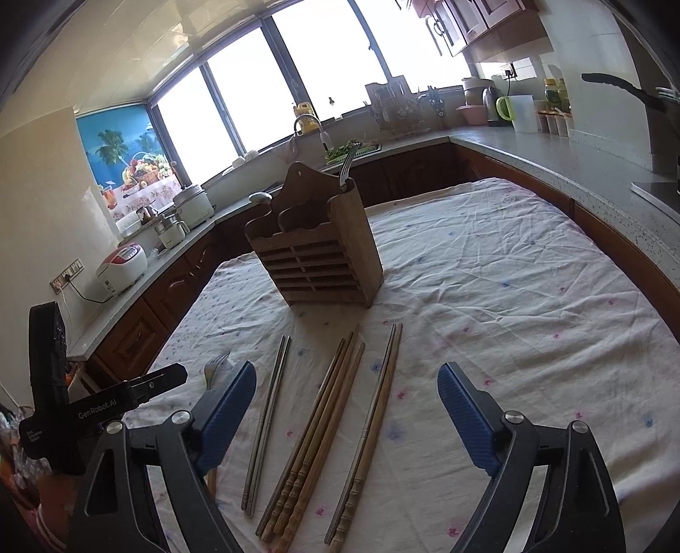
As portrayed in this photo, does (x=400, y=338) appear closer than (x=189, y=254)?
Yes

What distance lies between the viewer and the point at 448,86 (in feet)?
4.354

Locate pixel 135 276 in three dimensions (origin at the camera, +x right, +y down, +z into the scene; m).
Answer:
(-1.108, -0.081, 1.056)

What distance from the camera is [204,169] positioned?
1967 mm

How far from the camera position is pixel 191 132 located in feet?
5.752

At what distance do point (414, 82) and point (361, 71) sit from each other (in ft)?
1.271

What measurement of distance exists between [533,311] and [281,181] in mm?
1889

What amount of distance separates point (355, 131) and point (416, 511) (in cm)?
184.5

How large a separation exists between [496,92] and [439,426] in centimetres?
144.3

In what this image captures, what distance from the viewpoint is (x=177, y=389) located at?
0.319 metres

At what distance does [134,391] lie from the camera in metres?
0.131

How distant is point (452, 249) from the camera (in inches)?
13.78

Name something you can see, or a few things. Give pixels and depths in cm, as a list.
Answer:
- slatted wooden holder [323,251]: 29.3 cm
- brown wooden chopsticks [323,430]: 20.5 cm

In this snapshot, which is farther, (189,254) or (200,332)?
(189,254)

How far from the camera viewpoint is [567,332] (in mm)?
175

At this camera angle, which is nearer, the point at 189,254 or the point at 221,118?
the point at 189,254

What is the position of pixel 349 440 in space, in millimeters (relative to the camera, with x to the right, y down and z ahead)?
(3, 122, 190)

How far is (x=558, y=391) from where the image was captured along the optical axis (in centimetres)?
14.3
